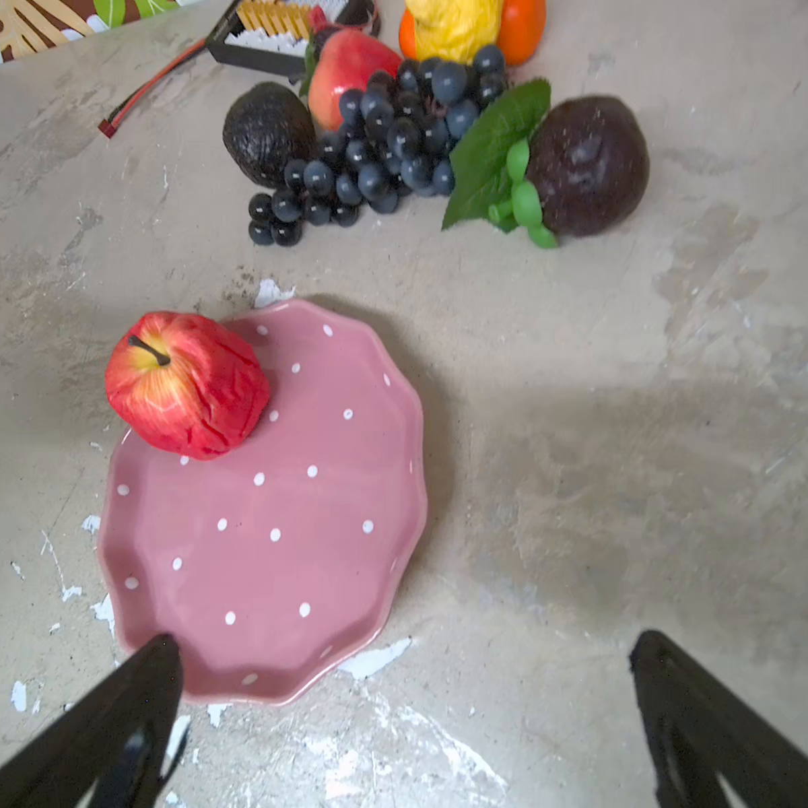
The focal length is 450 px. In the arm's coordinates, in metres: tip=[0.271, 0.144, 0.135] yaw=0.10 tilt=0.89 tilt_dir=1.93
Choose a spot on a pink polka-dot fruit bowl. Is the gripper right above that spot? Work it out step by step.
Pink polka-dot fruit bowl: pixel (258, 548)
Going straight down, the gripper lands at: (489, 631)
Error right in the picture ≈ -0.118 m
Error up in the picture ≈ 0.036 m
Picture right, in the arm's axes = (cos(yaw), sin(yaw)) = (cos(0.10), sin(0.10)) = (0.995, 0.100)
Picture up, in the arm's axes = (-sin(yaw), cos(yaw)) = (-0.100, 0.995)
Move = error right * picture right + error up * picture up = -0.118 * (0.995, 0.100) + 0.036 * (-0.100, 0.995) = (-0.121, 0.024) m
Goal = tip + move = (0.271, 0.144) + (-0.121, 0.024) = (0.150, 0.168) m
Distance to move = sqrt((-0.121)^2 + 0.024^2) = 0.123 m
Lined up (within 0.02 m)? 0.123 >= 0.02, so no
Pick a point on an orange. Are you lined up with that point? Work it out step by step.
Orange: pixel (522, 48)
Going straight down, the gripper lands at: (489, 631)
Error right in the picture ≈ 0.046 m
Error up in the picture ≈ 0.313 m
Picture right, in the arm's axes = (cos(yaw), sin(yaw)) = (cos(0.10), sin(0.10)) = (0.995, 0.100)
Picture up, in the arm's axes = (-sin(yaw), cos(yaw)) = (-0.100, 0.995)
Move = error right * picture right + error up * picture up = 0.046 * (0.995, 0.100) + 0.313 * (-0.100, 0.995) = (0.014, 0.316) m
Goal = tip + move = (0.271, 0.144) + (0.014, 0.316) = (0.285, 0.460) m
Distance to move = sqrt(0.014^2 + 0.316^2) = 0.316 m
Lined up (within 0.02 m)? 0.316 >= 0.02, so no
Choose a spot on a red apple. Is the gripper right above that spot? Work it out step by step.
Red apple: pixel (186, 380)
Going straight down, the gripper lands at: (489, 631)
Error right in the picture ≈ -0.120 m
Error up in the picture ≈ 0.099 m
Picture right, in the arm's axes = (cos(yaw), sin(yaw)) = (cos(0.10), sin(0.10)) = (0.995, 0.100)
Picture up, in the arm's axes = (-sin(yaw), cos(yaw)) = (-0.100, 0.995)
Move = error right * picture right + error up * picture up = -0.120 * (0.995, 0.100) + 0.099 * (-0.100, 0.995) = (-0.129, 0.087) m
Goal = tip + move = (0.271, 0.144) + (-0.129, 0.087) = (0.142, 0.231) m
Distance to move = sqrt((-0.129)^2 + 0.087^2) = 0.156 m
Lined up (within 0.02 m)? 0.156 >= 0.02, so no
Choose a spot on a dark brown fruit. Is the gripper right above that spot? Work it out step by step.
Dark brown fruit: pixel (590, 161)
Going straight down, the gripper lands at: (489, 631)
Error right in the picture ≈ 0.065 m
Error up in the picture ≈ 0.181 m
Picture right, in the arm's axes = (cos(yaw), sin(yaw)) = (cos(0.10), sin(0.10)) = (0.995, 0.100)
Picture up, in the arm's axes = (-sin(yaw), cos(yaw)) = (-0.100, 0.995)
Move = error right * picture right + error up * picture up = 0.065 * (0.995, 0.100) + 0.181 * (-0.100, 0.995) = (0.047, 0.187) m
Goal = tip + move = (0.271, 0.144) + (0.047, 0.187) = (0.318, 0.331) m
Distance to move = sqrt(0.047^2 + 0.187^2) = 0.193 m
Lined up (within 0.02 m)? 0.193 >= 0.02, so no
